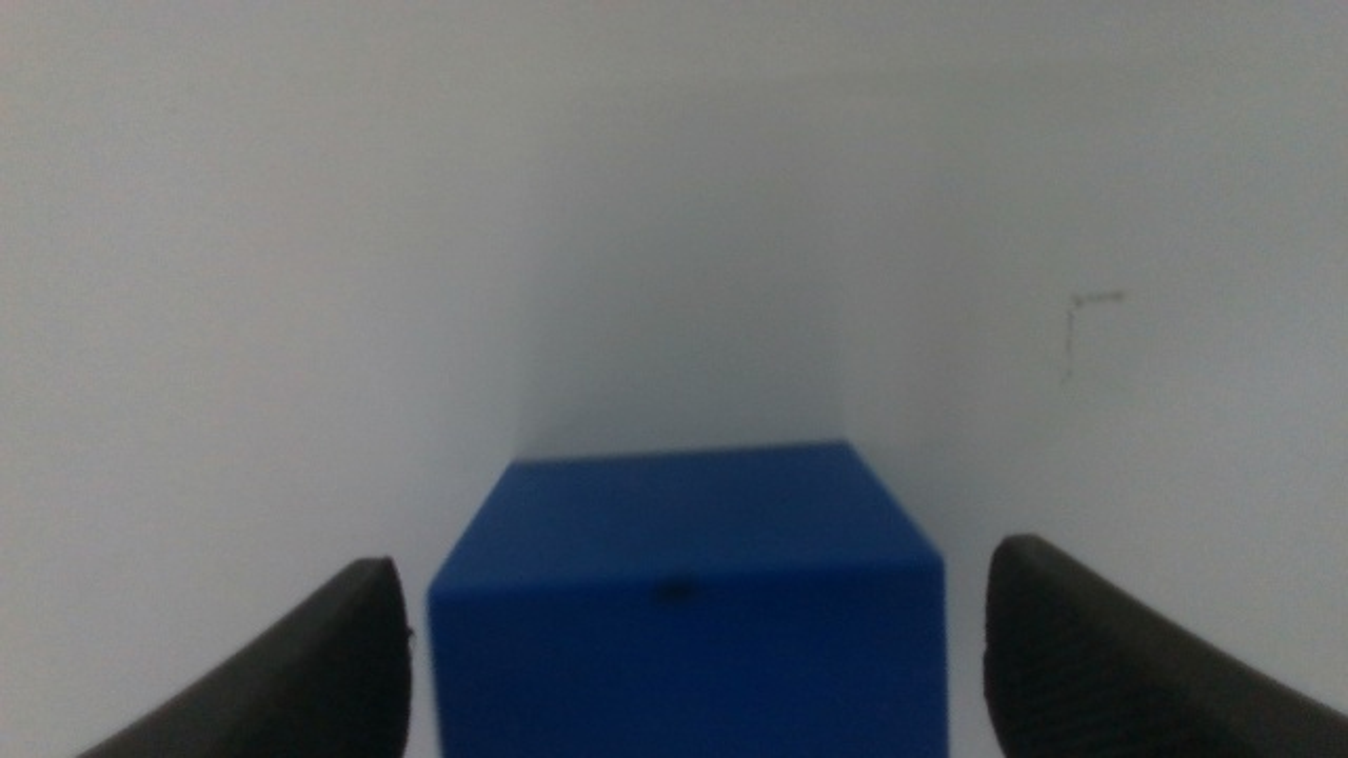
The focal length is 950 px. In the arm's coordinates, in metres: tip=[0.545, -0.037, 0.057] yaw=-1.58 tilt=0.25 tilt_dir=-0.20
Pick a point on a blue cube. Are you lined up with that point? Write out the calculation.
Blue cube: at (685, 611)
Where the gripper would land: (705, 627)
Offset right in the image ≈ -0.003 m
Offset up in the image ≈ 0.007 m
Image right, in the arm's axes = (cos(yaw), sin(yaw)) = (cos(-1.58), sin(-1.58)) = (-0.009, -1.000)
Image up, in the arm's axes = (-sin(yaw), cos(yaw)) = (1.000, -0.009)
Move = offset right × image right + offset up × image up = -0.003 × (-0.009, -1.000) + 0.007 × (1.000, -0.009) = (0.007, 0.003) m
New position = tip + move = (0.545, -0.037) + (0.007, 0.003) = (0.552, -0.034) m
Distance to move = √(0.007² + 0.003²) = 0.008 m
Lined up (within 0.02 m)? 0.008 < 0.02, so yes
